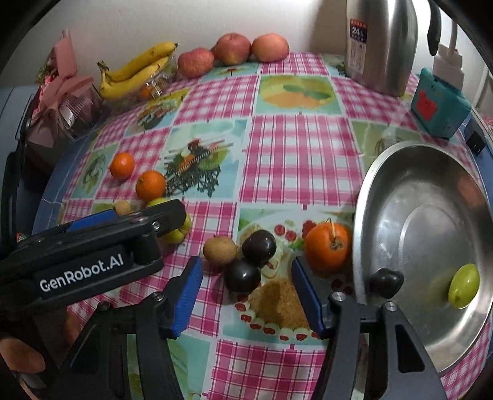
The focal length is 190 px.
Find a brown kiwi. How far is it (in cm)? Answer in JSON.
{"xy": [219, 250], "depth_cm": 14.1}
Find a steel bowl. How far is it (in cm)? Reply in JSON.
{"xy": [400, 172], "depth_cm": 14.0}
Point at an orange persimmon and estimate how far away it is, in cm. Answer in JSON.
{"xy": [328, 242], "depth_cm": 11.7}
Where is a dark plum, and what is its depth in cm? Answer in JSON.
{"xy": [385, 282], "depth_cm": 10.6}
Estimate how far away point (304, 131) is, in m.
0.197
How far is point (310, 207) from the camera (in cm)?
16.1
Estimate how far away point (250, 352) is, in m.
0.123
